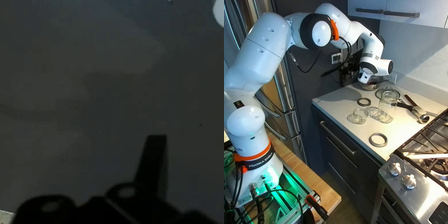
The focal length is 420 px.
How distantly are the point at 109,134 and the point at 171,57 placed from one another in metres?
0.083

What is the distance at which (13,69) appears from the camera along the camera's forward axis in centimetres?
30.6

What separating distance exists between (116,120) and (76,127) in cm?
3.4

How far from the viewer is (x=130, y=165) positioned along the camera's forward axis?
321mm

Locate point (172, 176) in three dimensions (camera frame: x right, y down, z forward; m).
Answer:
(0.045, 0.048, 0.312)

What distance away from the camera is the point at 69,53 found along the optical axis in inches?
11.07

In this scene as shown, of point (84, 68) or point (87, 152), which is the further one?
point (87, 152)

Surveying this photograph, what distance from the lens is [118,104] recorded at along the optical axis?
291 mm

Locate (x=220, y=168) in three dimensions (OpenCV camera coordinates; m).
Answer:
(0.077, 0.040, 0.292)

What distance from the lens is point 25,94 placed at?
0.315m

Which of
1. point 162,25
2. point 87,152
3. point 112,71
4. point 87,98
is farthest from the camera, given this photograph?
point 87,152

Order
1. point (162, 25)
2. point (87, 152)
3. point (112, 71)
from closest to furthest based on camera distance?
point (162, 25), point (112, 71), point (87, 152)

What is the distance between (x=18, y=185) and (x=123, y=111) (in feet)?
0.442

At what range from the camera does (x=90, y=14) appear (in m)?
0.260

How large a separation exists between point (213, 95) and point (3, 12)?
14.1cm

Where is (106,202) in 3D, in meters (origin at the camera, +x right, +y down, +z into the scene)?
(-0.001, 0.024, 0.116)

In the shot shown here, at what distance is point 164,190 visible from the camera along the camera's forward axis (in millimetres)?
143

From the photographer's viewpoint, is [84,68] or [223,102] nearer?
[223,102]

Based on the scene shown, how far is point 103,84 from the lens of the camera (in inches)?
11.27

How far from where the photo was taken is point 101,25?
261mm

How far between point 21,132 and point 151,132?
10.5 cm

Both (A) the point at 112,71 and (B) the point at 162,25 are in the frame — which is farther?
(A) the point at 112,71

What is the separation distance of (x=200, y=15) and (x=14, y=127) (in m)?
0.173
